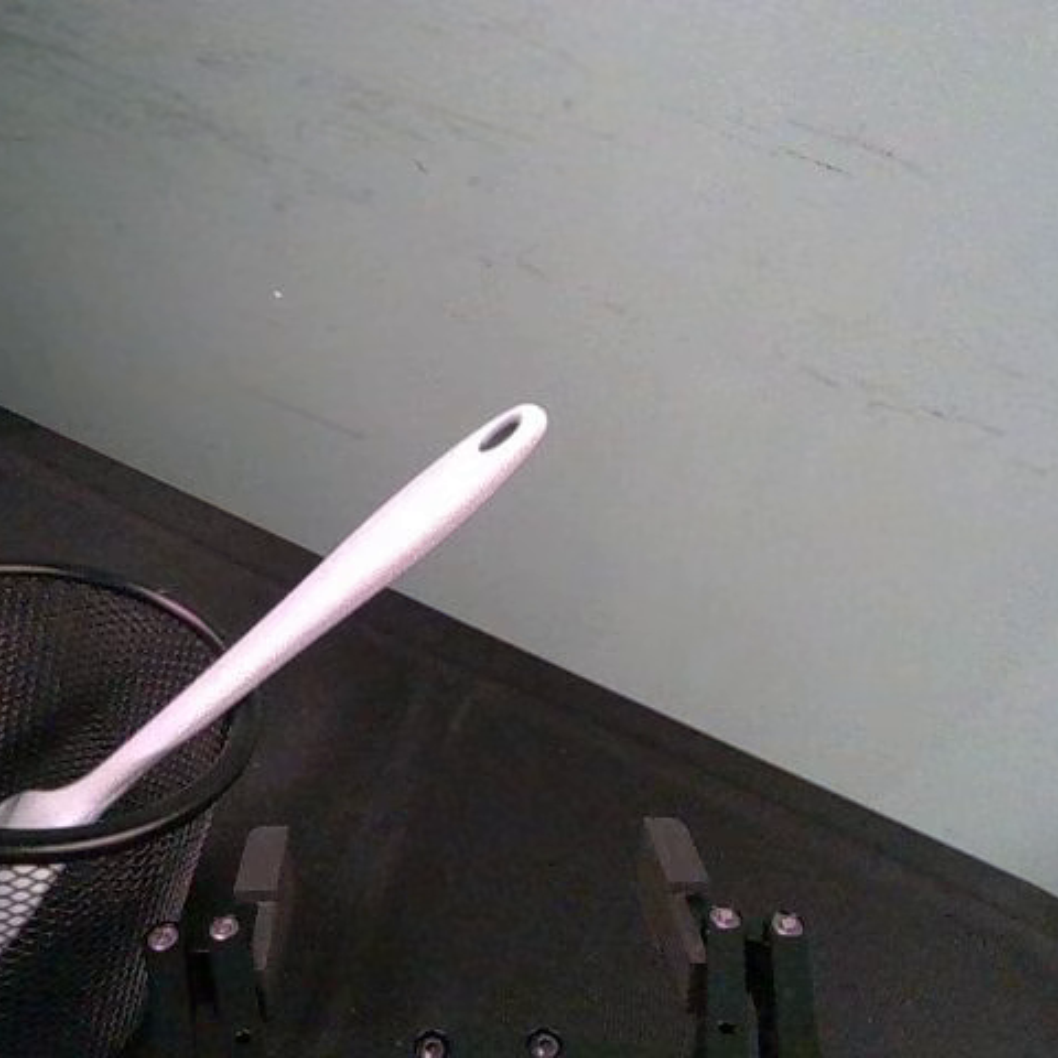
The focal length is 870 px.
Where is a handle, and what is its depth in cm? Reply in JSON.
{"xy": [459, 483], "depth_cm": 18.3}
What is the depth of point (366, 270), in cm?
70.8
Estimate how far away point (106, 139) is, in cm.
73.8
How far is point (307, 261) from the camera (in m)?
0.721
